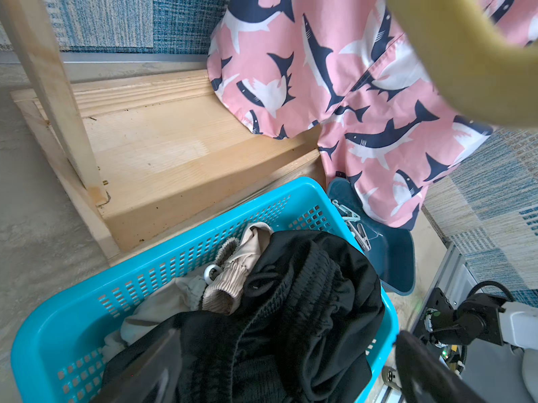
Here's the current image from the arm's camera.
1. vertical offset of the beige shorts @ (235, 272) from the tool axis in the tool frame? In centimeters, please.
down 9.3
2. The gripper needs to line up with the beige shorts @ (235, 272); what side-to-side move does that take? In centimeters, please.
left 6.2
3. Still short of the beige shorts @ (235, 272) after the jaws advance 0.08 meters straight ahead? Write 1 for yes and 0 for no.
1
